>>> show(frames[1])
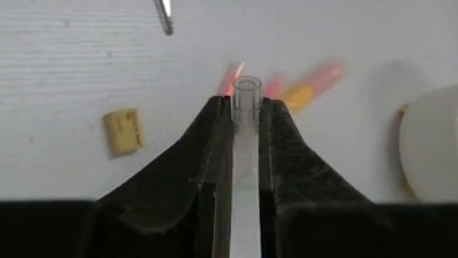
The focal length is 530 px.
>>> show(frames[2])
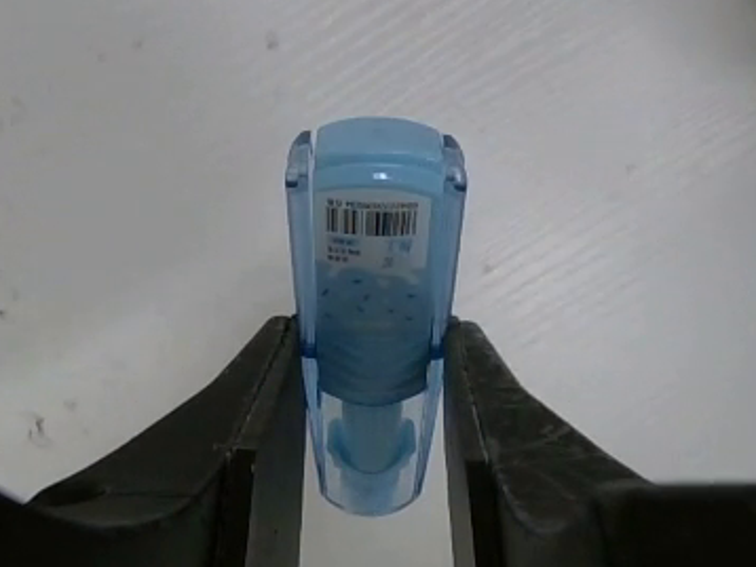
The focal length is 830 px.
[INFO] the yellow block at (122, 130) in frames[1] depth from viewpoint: 405mm
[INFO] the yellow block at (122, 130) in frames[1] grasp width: 26mm
